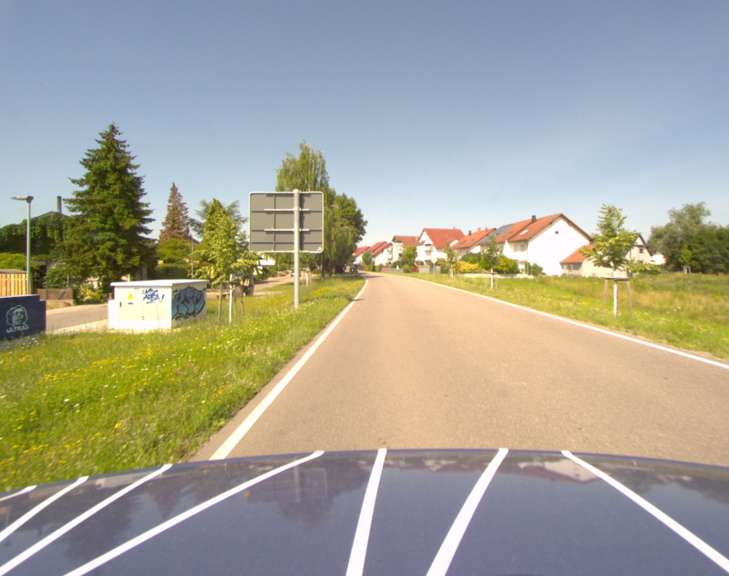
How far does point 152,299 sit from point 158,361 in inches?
382

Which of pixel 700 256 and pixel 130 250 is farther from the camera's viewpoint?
pixel 700 256

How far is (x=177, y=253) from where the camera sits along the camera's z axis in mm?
42302

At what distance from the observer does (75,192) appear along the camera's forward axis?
27.6 metres

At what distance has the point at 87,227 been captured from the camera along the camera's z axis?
2699cm

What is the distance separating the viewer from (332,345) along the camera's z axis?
7.96m

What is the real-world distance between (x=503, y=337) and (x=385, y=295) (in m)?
12.8

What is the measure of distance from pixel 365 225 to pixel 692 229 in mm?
64145

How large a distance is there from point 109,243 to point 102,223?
64.8 inches

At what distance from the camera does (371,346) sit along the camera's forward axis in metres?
7.75

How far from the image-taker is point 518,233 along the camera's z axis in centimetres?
6230

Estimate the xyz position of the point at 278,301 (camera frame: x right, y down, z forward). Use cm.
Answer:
(-509, 76, 2173)

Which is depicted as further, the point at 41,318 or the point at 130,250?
the point at 130,250

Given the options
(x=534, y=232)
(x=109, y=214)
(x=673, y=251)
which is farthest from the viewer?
(x=673, y=251)

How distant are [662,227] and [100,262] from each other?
9256 centimetres

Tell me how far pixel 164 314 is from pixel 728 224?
313 ft

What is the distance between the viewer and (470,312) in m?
12.5

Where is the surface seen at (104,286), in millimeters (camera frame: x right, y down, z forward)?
(-20006, -171, 28861)

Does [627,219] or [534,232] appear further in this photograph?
[534,232]

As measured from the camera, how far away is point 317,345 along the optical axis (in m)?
8.03

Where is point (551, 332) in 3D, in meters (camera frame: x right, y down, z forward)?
(4.54, 1.06, 8.49)

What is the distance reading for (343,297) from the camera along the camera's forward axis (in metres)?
16.0

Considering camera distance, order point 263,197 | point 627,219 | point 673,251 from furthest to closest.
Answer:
point 673,251
point 263,197
point 627,219
